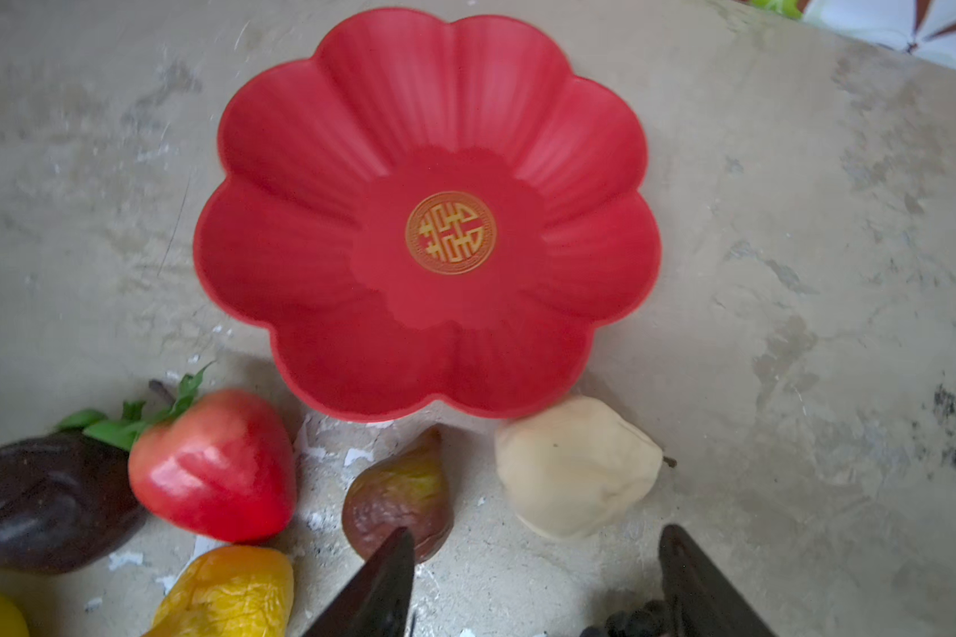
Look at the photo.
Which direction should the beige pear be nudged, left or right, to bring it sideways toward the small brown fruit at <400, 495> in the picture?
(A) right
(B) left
(B) left
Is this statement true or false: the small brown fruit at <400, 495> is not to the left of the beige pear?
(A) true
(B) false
(B) false
